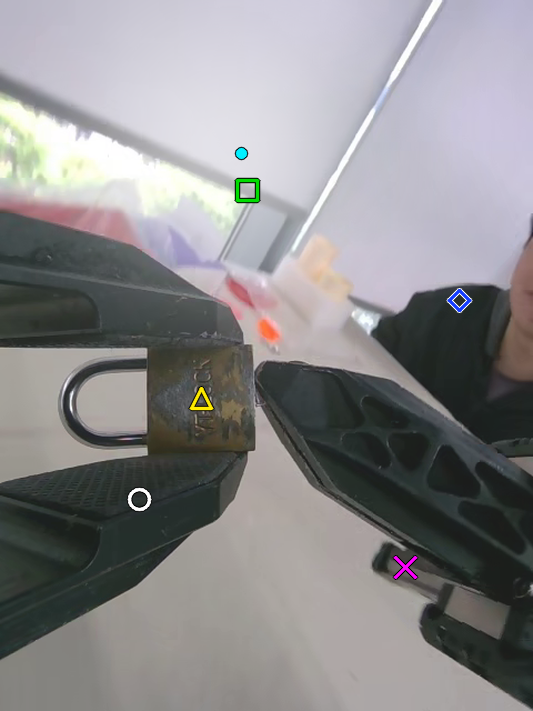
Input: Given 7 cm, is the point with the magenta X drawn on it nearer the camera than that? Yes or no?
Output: No
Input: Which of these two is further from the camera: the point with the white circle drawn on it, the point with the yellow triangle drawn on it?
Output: point with the yellow triangle drawn on it
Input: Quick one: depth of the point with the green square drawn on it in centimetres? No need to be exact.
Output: 94
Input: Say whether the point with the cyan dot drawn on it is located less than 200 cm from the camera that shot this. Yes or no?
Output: Yes
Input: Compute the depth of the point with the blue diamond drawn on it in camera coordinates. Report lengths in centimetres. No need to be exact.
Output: 82
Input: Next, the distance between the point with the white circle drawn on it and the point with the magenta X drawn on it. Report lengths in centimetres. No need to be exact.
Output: 10
